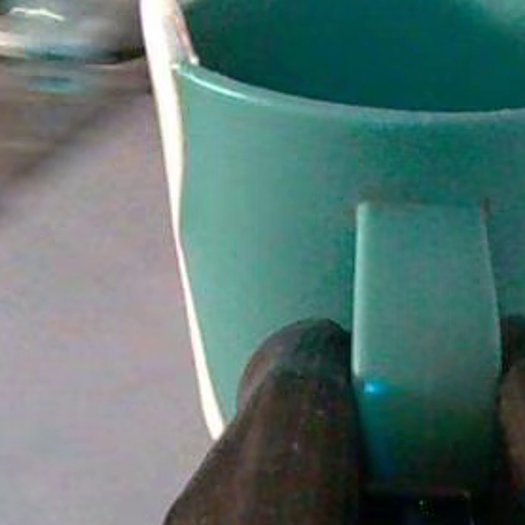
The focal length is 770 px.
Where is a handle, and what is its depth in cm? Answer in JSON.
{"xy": [427, 342], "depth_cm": 7.5}
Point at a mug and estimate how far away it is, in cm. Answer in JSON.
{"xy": [410, 156], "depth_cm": 8.8}
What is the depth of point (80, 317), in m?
0.38
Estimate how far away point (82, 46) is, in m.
0.76
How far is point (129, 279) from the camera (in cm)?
41.9
